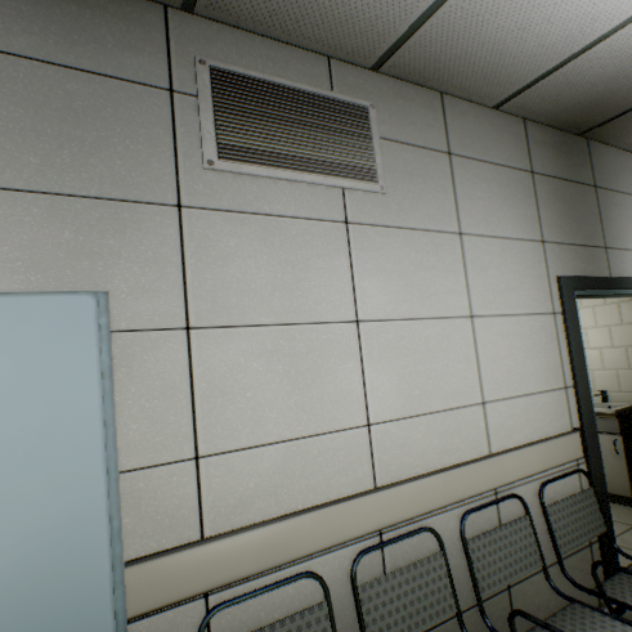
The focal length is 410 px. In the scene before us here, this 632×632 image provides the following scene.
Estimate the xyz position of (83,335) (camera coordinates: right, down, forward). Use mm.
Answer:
(-690, 57, 1165)

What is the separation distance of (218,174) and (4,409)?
1.16 m

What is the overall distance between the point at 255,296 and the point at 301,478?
2.58 ft

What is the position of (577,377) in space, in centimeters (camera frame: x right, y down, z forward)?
(171, 41, 285)

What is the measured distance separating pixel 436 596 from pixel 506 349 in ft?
4.54

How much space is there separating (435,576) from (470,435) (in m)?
0.72

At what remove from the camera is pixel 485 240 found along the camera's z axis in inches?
102

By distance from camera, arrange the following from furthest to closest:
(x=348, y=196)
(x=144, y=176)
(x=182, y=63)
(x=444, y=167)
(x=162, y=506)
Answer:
(x=444, y=167)
(x=348, y=196)
(x=182, y=63)
(x=144, y=176)
(x=162, y=506)

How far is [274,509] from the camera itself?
1.63 meters

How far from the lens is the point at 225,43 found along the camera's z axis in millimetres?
1821

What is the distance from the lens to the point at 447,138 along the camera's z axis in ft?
8.32

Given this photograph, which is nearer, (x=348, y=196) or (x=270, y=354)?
(x=270, y=354)

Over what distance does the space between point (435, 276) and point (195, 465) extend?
157 centimetres

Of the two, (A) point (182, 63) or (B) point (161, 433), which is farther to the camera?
(A) point (182, 63)

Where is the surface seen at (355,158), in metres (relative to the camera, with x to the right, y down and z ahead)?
(0.19, -0.79, 2.11)

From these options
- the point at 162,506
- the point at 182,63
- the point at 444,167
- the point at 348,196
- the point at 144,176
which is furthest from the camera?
the point at 444,167

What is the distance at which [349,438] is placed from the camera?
1870mm

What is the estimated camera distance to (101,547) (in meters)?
1.11

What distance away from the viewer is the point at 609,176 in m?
3.55

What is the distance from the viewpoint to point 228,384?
1604mm

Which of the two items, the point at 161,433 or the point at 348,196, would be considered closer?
the point at 161,433

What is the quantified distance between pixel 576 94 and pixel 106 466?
3.32 m

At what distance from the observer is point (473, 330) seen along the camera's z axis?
7.92ft
